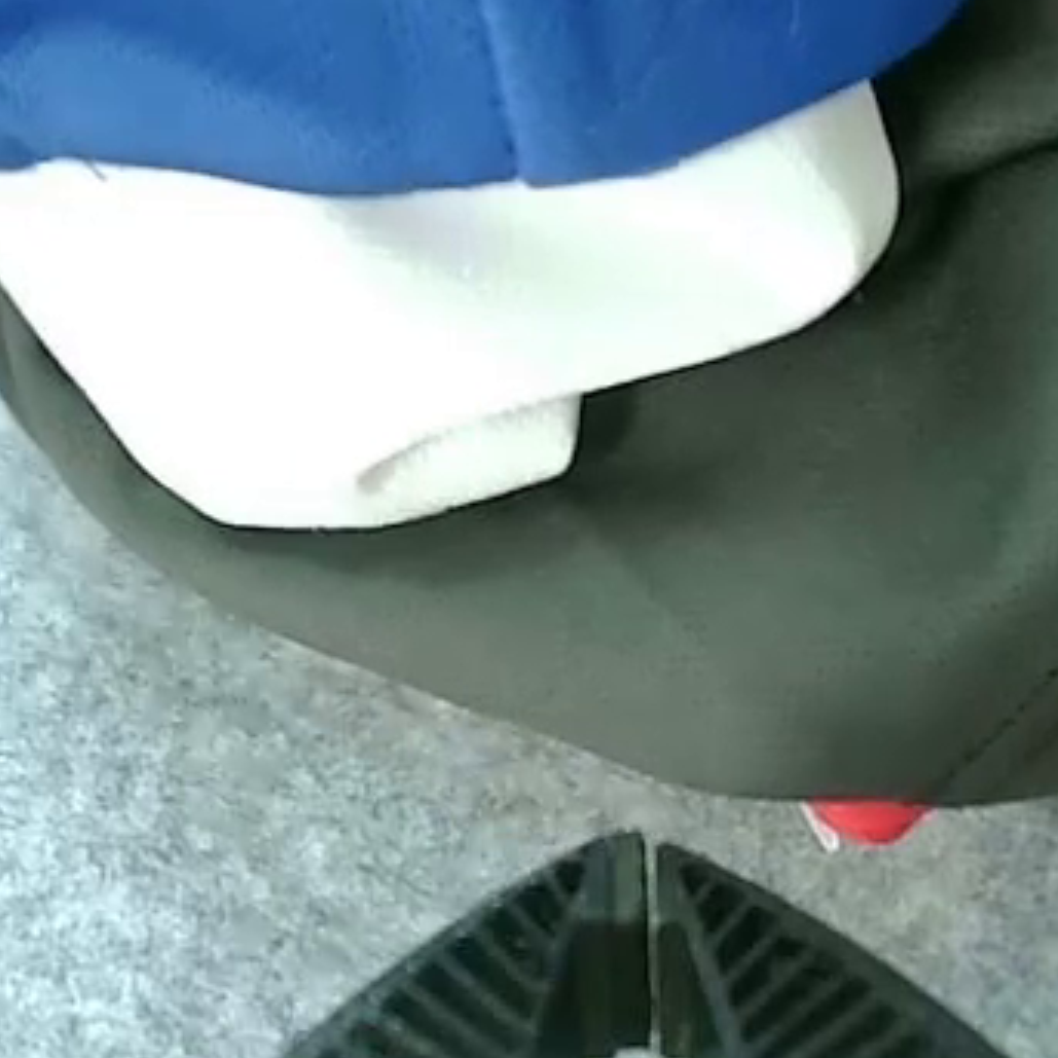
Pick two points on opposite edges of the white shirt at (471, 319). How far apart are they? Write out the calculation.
Real size ~ 8.4 cm
Edge pixels: (56, 360), (855, 283)
Apparent size = sqrt((855 - 56)**2 + (360 - 283)**2) = 803 px
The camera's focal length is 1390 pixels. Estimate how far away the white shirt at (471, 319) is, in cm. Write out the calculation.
Distance = focal length * real size / apparent size = 1390 * 8.4 / 803 = 14.5 cm
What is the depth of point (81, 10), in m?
0.109
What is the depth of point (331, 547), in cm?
15.4
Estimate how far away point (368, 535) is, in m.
0.153
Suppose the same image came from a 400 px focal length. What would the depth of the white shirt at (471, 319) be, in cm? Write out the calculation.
Distance = focal length * real size / apparent size = 400 * 8.4 / 803 = 4.2 cm
